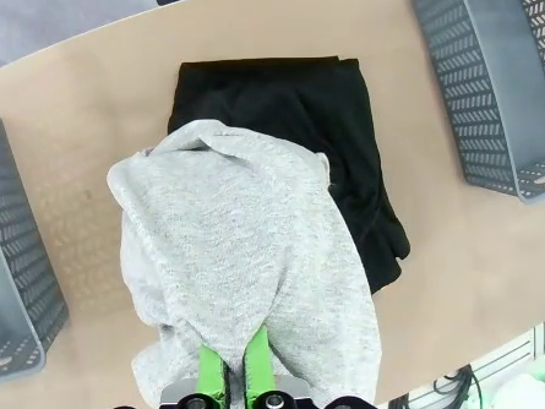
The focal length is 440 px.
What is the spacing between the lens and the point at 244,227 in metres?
0.160

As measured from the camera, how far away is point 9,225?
1.333 ft

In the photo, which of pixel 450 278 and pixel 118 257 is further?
pixel 450 278

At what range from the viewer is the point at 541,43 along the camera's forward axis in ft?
1.829

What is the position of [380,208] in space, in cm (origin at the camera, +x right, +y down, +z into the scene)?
(11.5, 0.4, 46.4)

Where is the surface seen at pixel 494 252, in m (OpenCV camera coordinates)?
(0.325, 0.068, 0.592)

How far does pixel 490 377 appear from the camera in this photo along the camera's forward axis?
785 millimetres

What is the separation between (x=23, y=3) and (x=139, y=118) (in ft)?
3.730

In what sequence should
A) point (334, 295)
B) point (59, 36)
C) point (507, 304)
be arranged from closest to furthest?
point (334, 295)
point (507, 304)
point (59, 36)

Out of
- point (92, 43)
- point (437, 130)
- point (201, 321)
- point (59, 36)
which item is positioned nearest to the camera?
point (201, 321)

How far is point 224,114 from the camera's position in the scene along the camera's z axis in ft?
1.319

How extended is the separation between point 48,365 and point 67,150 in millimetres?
286

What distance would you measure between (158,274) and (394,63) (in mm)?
487

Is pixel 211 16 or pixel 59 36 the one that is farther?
pixel 59 36

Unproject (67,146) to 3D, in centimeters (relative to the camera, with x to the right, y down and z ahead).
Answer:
(-24.2, -7.1, 48.6)

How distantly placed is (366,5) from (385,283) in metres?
0.345

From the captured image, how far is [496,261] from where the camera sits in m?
0.594

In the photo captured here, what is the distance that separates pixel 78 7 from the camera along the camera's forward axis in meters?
1.250

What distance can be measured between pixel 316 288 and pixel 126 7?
4.558 ft

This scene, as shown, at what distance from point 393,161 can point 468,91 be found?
0.430ft

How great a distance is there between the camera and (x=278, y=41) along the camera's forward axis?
513 mm

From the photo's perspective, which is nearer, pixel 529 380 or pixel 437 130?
pixel 437 130

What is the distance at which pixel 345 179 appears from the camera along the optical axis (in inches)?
16.53
